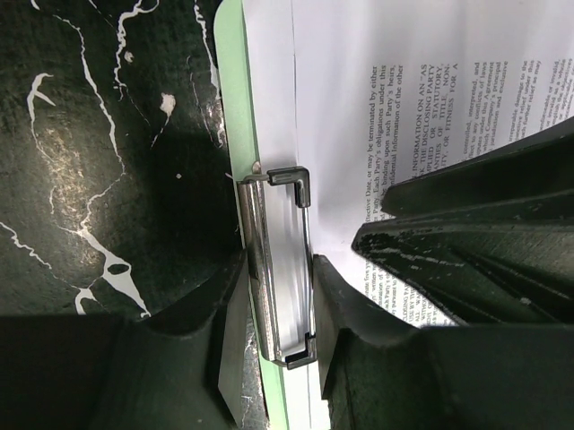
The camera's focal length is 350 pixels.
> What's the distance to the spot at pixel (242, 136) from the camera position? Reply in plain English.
The spot at pixel (242, 136) appears at a camera distance of 13.3 cm.
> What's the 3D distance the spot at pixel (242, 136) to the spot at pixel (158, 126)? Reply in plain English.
The segment joining the spot at pixel (242, 136) and the spot at pixel (158, 126) has a length of 3.0 cm.
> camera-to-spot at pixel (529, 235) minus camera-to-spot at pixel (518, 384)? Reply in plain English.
The front-to-back separation from the spot at pixel (518, 384) back to the spot at pixel (529, 235) is 6.6 cm.
